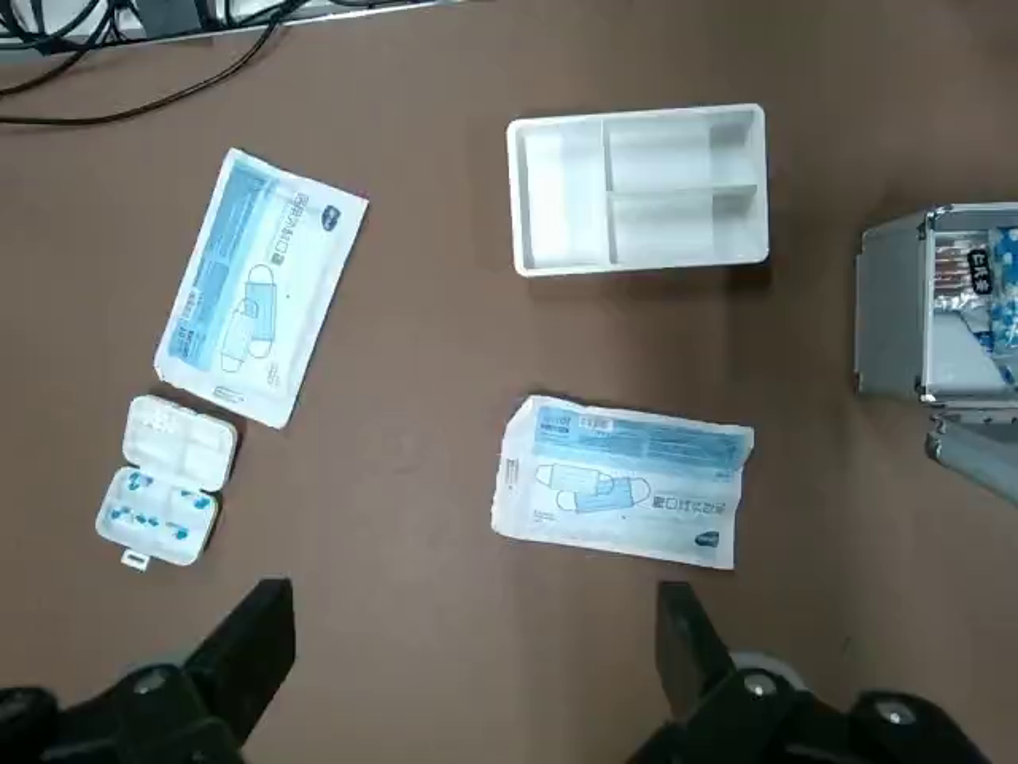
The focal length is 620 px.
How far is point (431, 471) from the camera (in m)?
0.63
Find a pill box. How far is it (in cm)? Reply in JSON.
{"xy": [161, 508], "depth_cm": 62.8}
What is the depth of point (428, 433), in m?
0.63
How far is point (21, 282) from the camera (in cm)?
63.1
